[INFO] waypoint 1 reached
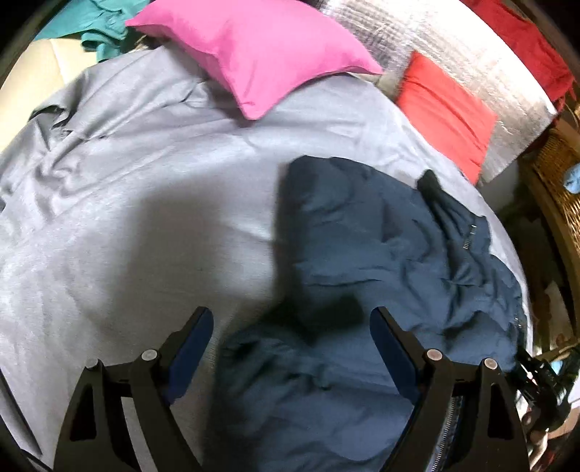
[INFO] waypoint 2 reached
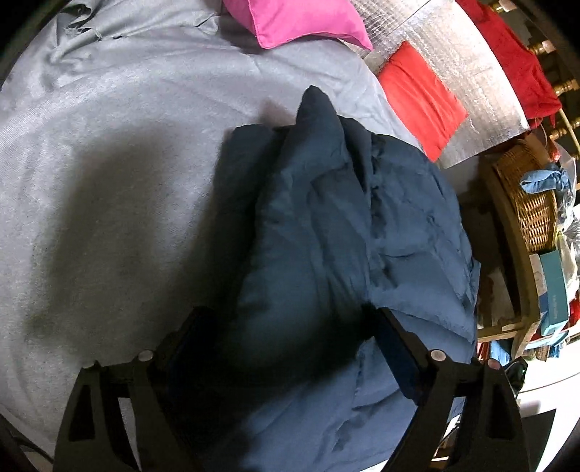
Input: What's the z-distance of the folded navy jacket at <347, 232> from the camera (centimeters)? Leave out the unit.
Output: 11.1
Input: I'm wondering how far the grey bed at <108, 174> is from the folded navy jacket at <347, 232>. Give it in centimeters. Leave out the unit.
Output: 14.6
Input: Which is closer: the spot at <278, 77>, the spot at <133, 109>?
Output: spot at <133, 109>
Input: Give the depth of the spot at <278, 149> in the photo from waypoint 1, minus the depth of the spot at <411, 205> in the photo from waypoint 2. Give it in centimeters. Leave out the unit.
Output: 9.1
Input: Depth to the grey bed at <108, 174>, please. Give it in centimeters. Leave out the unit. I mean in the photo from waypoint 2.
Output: 9.7
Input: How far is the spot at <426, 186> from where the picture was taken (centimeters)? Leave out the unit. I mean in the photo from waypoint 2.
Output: 17.2
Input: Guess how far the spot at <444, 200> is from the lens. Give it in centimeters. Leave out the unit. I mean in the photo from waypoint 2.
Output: 18.5
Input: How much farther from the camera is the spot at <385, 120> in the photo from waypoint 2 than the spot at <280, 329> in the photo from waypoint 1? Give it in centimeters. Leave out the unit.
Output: 28.0
